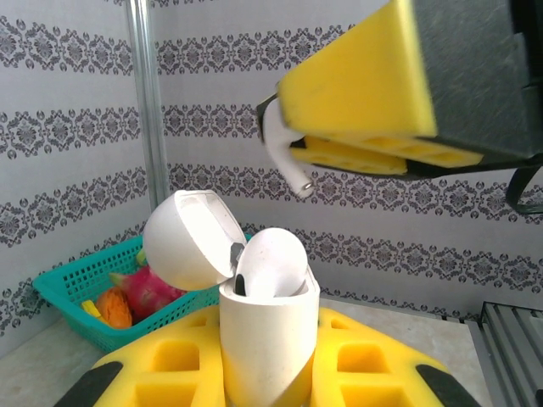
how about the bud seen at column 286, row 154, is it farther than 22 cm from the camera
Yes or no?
No.
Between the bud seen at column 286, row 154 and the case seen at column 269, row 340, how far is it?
Between the case seen at column 269, row 340 and the bud seen at column 286, row 154, the distance is 6.2 cm.
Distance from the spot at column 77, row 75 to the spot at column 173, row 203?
The estimated distance from the spot at column 77, row 75 to the spot at column 173, row 203 is 67.2 cm.
